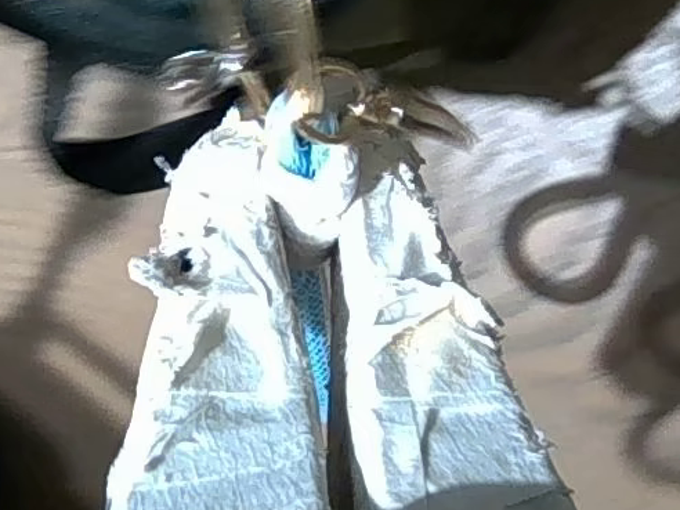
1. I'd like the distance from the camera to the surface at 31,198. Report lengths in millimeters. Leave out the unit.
407
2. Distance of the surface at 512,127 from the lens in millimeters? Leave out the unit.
311
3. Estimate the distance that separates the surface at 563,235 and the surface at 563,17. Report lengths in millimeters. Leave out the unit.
72
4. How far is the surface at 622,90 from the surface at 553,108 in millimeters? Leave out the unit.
22
